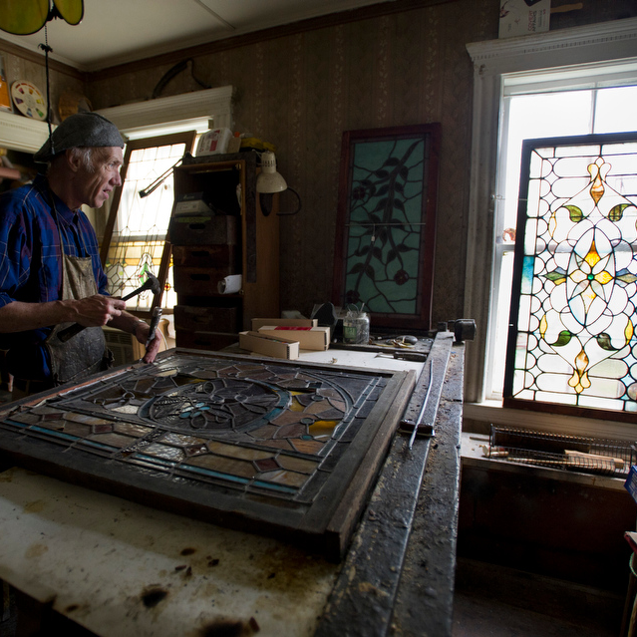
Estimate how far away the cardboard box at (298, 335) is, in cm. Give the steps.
Edge pixels: (258, 331), (329, 332)
Actual size ≈ 36.4 cm
Apparent size = sqrt((329 - 258)^2 + (332 - 331)^2) = 71 px
Focal length ≈ 450 px
Distance from the camera = focal length * actual size / apparent size = 450 * 36.4 / 71 = 230.7 cm
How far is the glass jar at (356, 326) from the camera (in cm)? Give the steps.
Edge pixels: (356, 310), (356, 344)
Actual size ≈ 18.3 cm
Apparent size = 344 - 310 = 34 px
Distance from the camera = focal length * actual size / apparent size = 450 * 18.3 / 34 = 242.2 cm
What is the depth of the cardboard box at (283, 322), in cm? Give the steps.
Edge pixels: (251, 324), (317, 324)
Actual size ≈ 35.9 cm
Apparent size = 317 - 251 = 66 px
Distance from the camera = focal length * actual size / apparent size = 450 * 35.9 / 66 = 244.8 cm
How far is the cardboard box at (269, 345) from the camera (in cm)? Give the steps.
Edge pixels: (239, 338), (298, 352)
Actual size ≈ 28.1 cm
Apparent size = sqrt((298 - 239)^2 + (352 - 338)^2) = 61 px
Distance from the camera = focal length * actual size / apparent size = 450 * 28.1 / 61 = 207.3 cm
